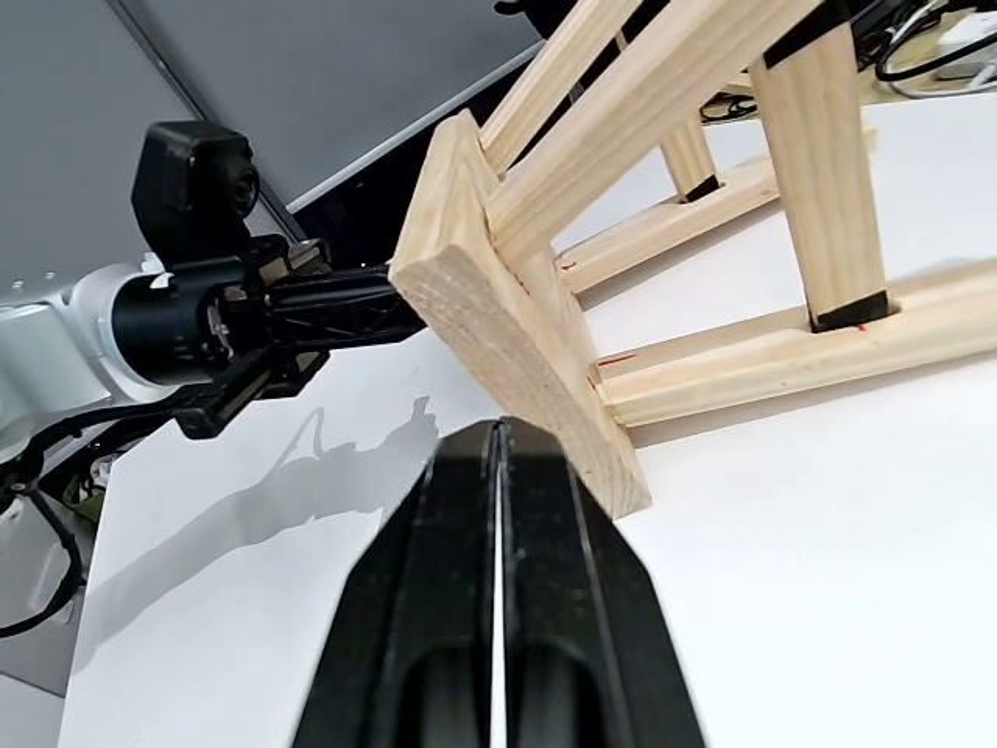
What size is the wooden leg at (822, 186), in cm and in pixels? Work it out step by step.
Physical size: about 10.2 cm
Opposite edges: (800, 50), (845, 325)
Size in the image = sqrt((845 - 800)^2 + (325 - 50)^2) = 279 px
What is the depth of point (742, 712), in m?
0.14
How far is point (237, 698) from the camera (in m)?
0.23
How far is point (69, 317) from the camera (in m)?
0.19
